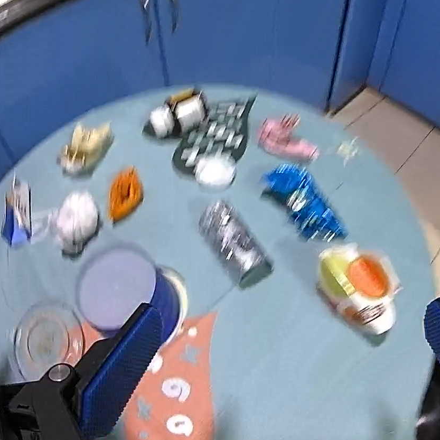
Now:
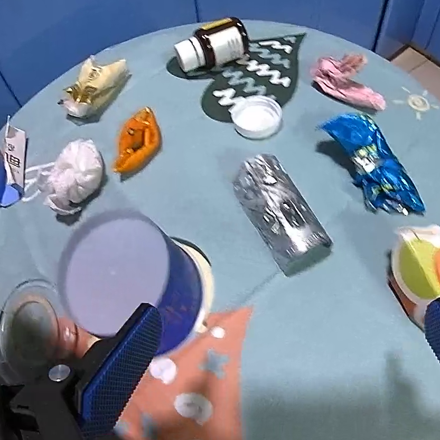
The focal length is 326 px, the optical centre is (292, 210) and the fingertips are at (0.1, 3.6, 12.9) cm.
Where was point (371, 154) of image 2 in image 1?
[300, 196]
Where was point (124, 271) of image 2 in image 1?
[125, 287]
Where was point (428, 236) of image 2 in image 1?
[343, 252]
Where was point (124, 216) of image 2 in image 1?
[122, 248]
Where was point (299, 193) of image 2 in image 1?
[246, 228]
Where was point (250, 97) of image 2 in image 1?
[210, 157]
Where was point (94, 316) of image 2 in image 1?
[104, 320]
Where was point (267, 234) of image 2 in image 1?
[224, 259]
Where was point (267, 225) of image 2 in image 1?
[224, 253]
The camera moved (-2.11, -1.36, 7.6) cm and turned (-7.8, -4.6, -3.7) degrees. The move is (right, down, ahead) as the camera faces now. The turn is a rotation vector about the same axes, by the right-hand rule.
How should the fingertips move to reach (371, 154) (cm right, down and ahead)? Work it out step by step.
In image 1: (300, 196)
Lens distortion: small
With the camera's turn undone = (300, 196) rotated by (7.8, 4.6, 3.7) degrees = (329, 152)
Shift in x = 329 − 371 = -42 px
Pixels from centre = 329 − 292 = 37 px
Depth = (focal length × move right − pixels from centre × move ahead) / shift = (326 × (-2.11) − 37 × 7.6) / (-42) = (-687.86 − 281.2) / (-42) = -969.06 / (-42) = 23.1 cm
Right of the camera ≈ 5.8 cm
Down from the camera ≈ -4.1 cm
Offset = (right, down, depth) − fingertips = (5.8, -4.1, 23.1) − (0.1, 3.6, 12.9) = (5.7, -7.7, 10.2) cm
Between the fingers? no
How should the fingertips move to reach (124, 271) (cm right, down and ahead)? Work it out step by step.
In image 1: (125, 287)
Lens distortion: too large to triangulate
Estimated depth ≈ 15.2 cm
Right of the camera ≈ -8.8 cm
Down from the camera ≈ 3.2 cm
Offset = (right, down, depth) − fingertips = (-8.8, 3.2, 15.2) − (0.1, 3.6, 12.9) = (-8.9, -0.4, 2.3) cm
Between the fingers? no
